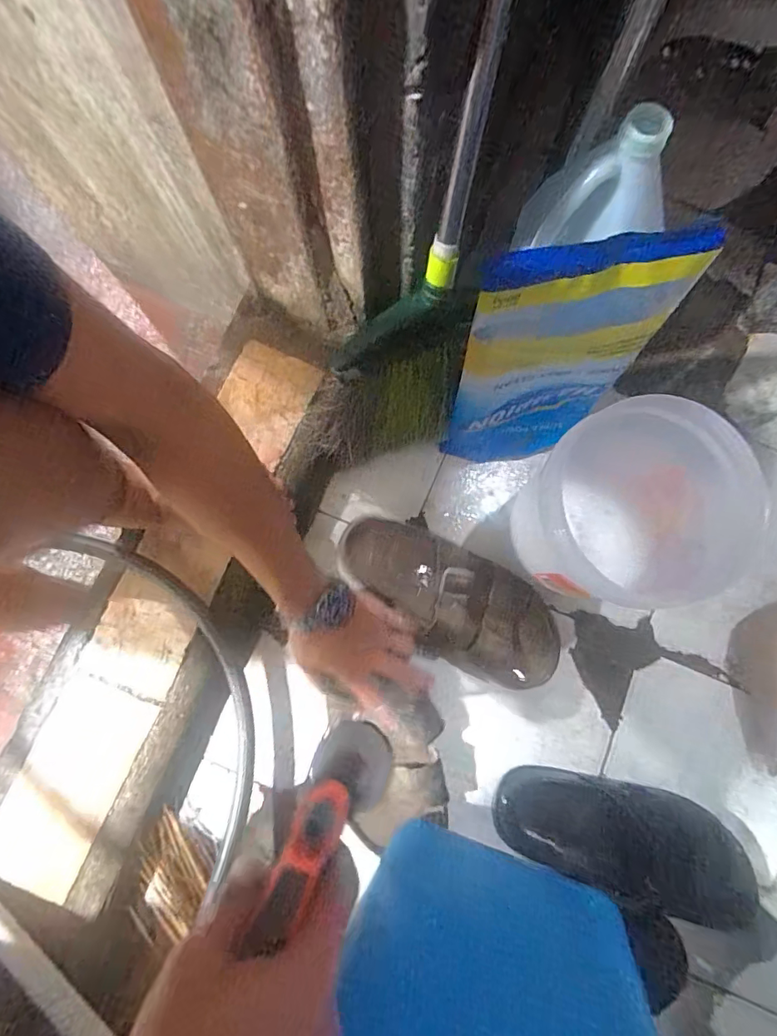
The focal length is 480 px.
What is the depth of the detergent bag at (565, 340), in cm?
46.9
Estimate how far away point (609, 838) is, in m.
0.486
